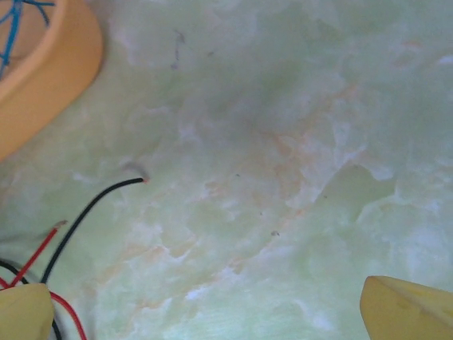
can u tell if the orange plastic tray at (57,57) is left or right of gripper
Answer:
Left, as far as I can tell.
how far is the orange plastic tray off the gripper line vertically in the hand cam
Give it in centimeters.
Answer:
Offset is 6.0 cm up.
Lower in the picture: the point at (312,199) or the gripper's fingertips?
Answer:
The gripper's fingertips are lower in the picture.
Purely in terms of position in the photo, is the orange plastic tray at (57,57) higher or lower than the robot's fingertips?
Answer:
In the photo, the orange plastic tray at (57,57) appears higher than the robot's fingertips.
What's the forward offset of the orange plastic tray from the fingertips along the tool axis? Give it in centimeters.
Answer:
Close to 10.2 cm.
